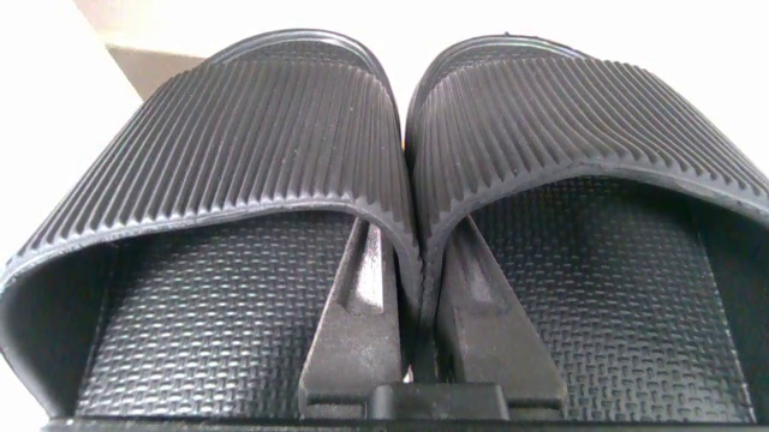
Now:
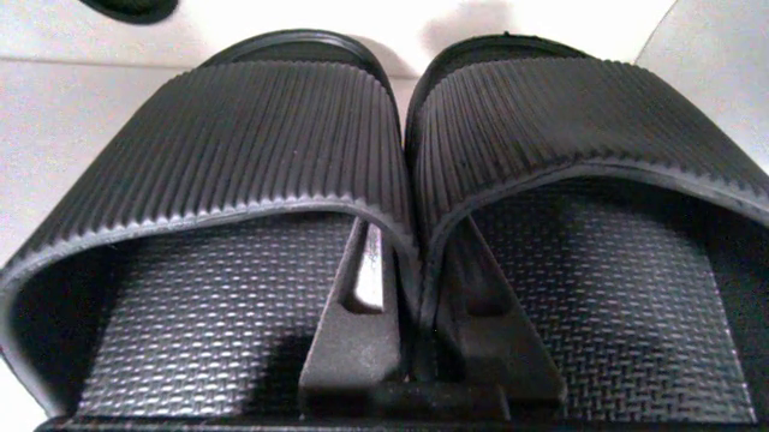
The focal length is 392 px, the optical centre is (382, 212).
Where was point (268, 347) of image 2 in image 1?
moved
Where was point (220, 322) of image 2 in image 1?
moved
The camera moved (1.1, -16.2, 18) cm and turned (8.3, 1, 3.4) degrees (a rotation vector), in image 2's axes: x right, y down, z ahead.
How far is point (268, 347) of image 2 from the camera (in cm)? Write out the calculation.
In image 1: it moved, so can't triangulate
Depth by eye ~ 11.3 cm
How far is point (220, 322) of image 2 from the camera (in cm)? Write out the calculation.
In image 1: it moved, so can't triangulate
Depth by eye ~ 11.4 cm
